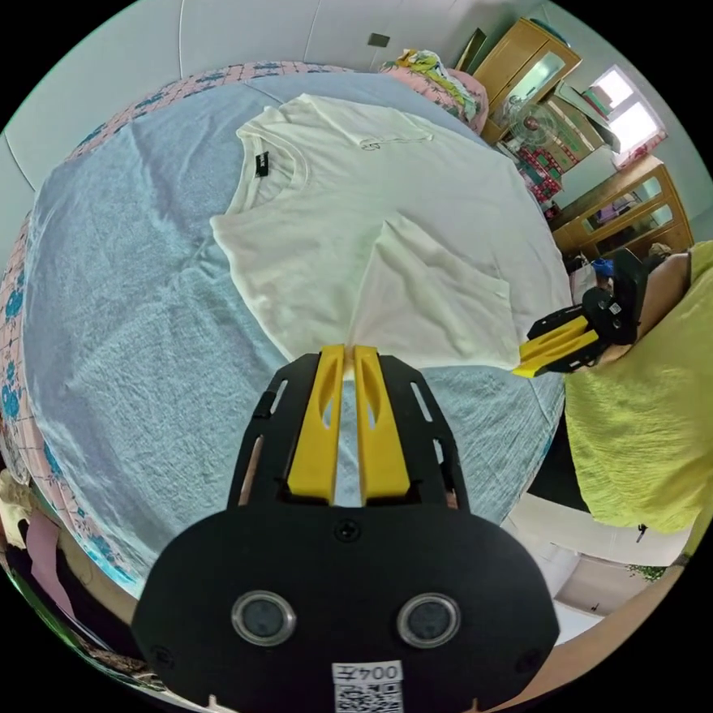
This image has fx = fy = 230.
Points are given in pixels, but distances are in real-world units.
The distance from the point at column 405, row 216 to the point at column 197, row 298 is 32.8 centimeters.
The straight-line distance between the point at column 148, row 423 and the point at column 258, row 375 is 14.5 centimeters.
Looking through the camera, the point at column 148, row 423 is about 18.2 centimeters away.
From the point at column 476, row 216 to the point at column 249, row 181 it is 43.7 centimeters.
